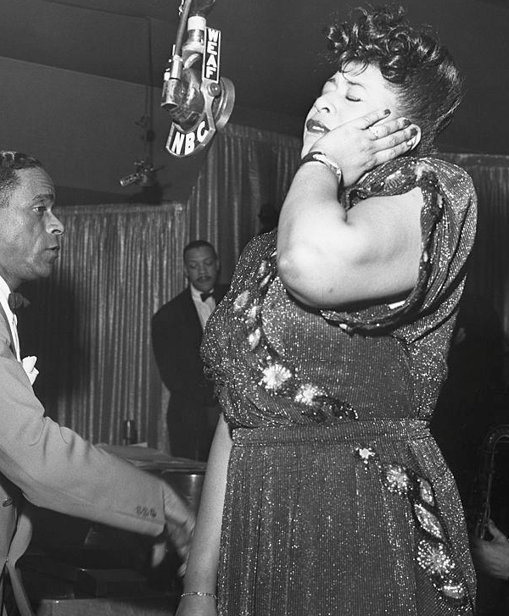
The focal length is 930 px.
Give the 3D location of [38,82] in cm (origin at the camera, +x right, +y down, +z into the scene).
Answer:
(-161, -168, 696)

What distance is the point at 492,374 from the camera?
319 inches

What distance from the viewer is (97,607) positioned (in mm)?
2174

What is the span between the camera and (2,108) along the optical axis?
6831 mm

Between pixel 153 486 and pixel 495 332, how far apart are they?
23.8ft

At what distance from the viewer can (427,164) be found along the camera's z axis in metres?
1.19

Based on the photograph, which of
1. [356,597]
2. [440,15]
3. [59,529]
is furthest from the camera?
[440,15]

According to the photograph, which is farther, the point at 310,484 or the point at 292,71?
the point at 292,71

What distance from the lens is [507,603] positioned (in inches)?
119

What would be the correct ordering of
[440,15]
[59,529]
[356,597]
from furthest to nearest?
[440,15] > [59,529] > [356,597]

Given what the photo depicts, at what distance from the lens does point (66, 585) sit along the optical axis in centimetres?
229

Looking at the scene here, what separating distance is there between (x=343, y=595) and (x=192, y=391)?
586 cm

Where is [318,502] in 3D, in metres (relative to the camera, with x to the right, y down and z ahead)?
(0.08, 0.24, 1.13)

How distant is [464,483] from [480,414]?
4.51 feet

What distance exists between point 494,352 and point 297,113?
2736 millimetres

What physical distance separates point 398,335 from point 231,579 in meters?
0.38

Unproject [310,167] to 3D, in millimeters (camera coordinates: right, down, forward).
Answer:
(70, -178, 1180)

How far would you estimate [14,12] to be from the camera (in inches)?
240

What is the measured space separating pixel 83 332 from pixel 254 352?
713 cm

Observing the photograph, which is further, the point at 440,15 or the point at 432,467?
the point at 440,15

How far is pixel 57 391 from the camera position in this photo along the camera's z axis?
26.9ft

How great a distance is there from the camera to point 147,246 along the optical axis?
8.04 m

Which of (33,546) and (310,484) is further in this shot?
(33,546)
